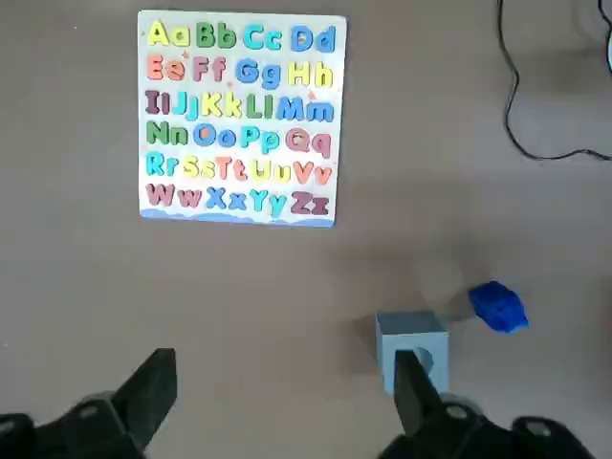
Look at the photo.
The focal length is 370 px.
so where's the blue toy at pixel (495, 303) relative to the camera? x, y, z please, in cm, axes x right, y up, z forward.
(26.3, -9.6, 51.6)

